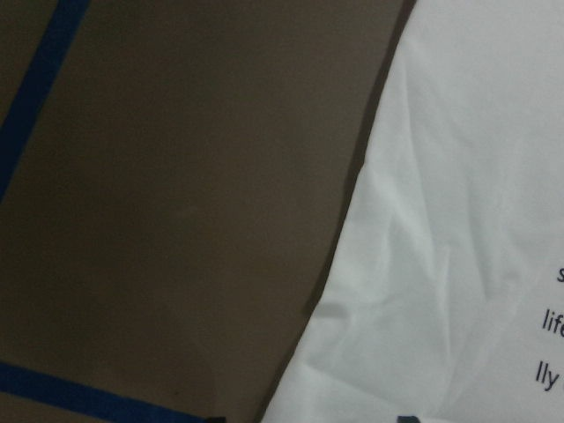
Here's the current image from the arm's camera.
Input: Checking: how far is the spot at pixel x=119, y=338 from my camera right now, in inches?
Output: 6.0in
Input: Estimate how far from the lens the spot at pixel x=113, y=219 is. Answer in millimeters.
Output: 153mm
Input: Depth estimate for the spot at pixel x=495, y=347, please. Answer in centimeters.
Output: 17.9cm
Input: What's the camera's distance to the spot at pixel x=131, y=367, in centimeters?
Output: 15.2cm
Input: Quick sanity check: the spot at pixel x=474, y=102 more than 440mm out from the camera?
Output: No
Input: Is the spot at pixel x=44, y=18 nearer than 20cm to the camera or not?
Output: Yes
